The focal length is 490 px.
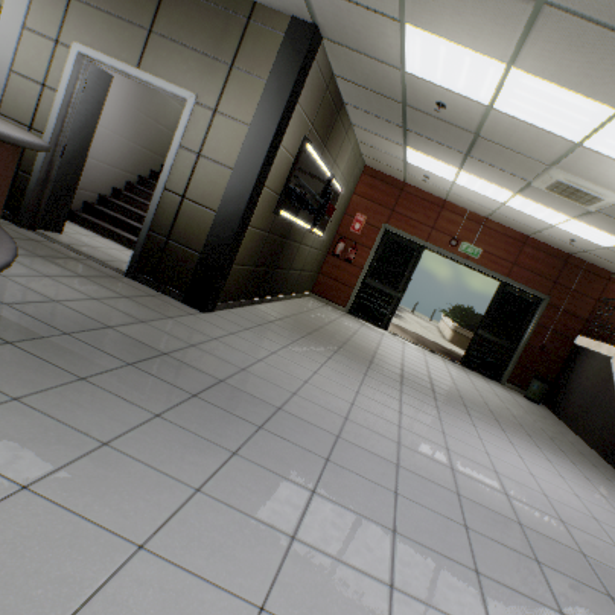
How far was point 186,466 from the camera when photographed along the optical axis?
2441mm

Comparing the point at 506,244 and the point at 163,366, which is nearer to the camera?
the point at 163,366

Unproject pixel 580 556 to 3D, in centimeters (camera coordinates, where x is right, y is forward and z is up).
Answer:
(198, 327, -181)

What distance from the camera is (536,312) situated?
1089cm

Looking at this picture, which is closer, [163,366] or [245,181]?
[163,366]

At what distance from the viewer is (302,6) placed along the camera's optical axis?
504cm

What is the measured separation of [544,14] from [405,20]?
4.31ft

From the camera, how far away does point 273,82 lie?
5.42 metres

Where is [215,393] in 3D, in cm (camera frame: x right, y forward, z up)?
(-65, 352, -63)

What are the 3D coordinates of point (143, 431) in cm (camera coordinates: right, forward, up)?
(-86, 262, -67)

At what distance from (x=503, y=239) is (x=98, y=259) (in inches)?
332

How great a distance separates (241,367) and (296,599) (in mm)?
2644

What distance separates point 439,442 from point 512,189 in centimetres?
494

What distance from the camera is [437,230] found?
1113cm

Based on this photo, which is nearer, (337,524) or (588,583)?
(337,524)

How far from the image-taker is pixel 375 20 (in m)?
4.59

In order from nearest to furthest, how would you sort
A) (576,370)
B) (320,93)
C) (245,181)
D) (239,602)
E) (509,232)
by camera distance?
(239,602)
(245,181)
(320,93)
(576,370)
(509,232)

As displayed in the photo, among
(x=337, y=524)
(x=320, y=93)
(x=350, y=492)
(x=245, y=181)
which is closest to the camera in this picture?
(x=337, y=524)

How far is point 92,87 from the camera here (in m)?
6.22

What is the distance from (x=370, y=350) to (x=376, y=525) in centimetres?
546

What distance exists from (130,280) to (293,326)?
2391mm

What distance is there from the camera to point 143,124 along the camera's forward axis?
8.79 m

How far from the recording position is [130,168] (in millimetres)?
8931
